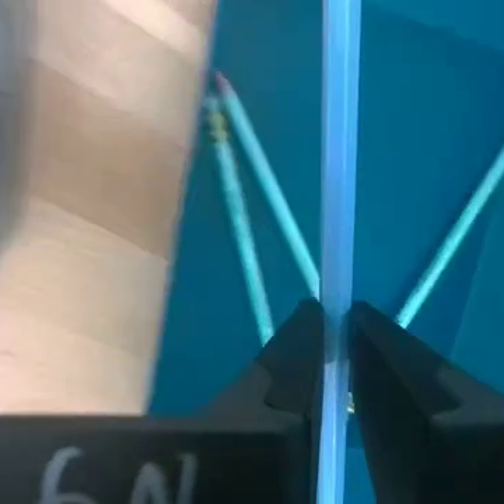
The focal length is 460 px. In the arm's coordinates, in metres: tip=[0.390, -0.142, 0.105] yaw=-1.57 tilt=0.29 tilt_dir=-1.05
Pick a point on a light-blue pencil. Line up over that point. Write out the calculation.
Light-blue pencil: at (234, 198)
Spot straight below the gripper: (256, 237)
Offset right in the picture: about -0.010 m
Offset up in the picture: about 0.020 m
Picture right, in the arm's axes = (cos(yaw), sin(yaw)) = (cos(-1.57), sin(-1.57)) = (0.001, -1.000)
Picture up, in the arm's axes = (-sin(yaw), cos(yaw)) = (1.000, 0.001)
Move = offset right * picture right + offset up * picture up = -0.010 * (0.001, -1.000) + 0.020 * (1.000, 0.001) = (0.020, 0.010) m
New position = tip + move = (0.390, -0.142) + (0.020, 0.010) = (0.410, -0.132) m
Length of the move = sqrt(0.020^2 + 0.010^2) = 0.022 m
Lined up already (within 0.02 m)? 0.022 >= 0.02, so no
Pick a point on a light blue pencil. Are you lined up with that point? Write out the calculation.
Light blue pencil: at (501, 163)
Spot straight below the gripper: (256, 237)
Offset right in the picture: about 0.134 m
Offset up in the picture: about 0.035 m
Picture right, in the arm's axes = (cos(yaw), sin(yaw)) = (cos(-1.57), sin(-1.57)) = (0.001, -1.000)
Picture up, in the arm's axes = (-sin(yaw), cos(yaw)) = (1.000, 0.001)
Move = offset right * picture right + offset up * picture up = 0.134 * (0.001, -1.000) + 0.035 * (1.000, 0.001) = (0.035, -0.134) m
New position = tip + move = (0.390, -0.142) + (0.035, -0.134) = (0.425, -0.276) m
Length of the move = sqrt(0.035^2 + (-0.134)^2) = 0.138 m
Lined up (within 0.02 m)? 0.138 >= 0.02, so no
